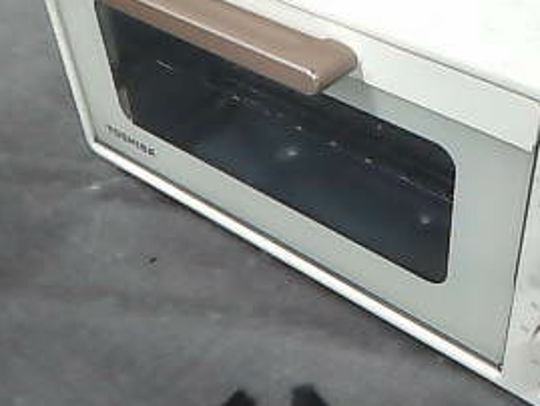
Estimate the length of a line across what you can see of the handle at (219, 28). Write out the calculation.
Actual size ~ 2.2 cm
Endpoints: (210, 51), (229, 4)
Size in pixels = sqrt((229 - 210)**2 + (51 - 4)**2) = 51 px
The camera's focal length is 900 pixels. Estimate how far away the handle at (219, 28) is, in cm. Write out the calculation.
Distance = focal length * actual size / size in pixels = 900 * 2.2 / 51 = 38.8 cm
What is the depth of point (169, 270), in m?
0.533
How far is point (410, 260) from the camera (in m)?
0.431
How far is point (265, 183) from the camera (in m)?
0.494
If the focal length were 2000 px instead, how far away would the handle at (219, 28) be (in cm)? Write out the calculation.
Distance = focal length * actual size / size in pixels = 2000 * 2.2 / 51 = 86.3 cm
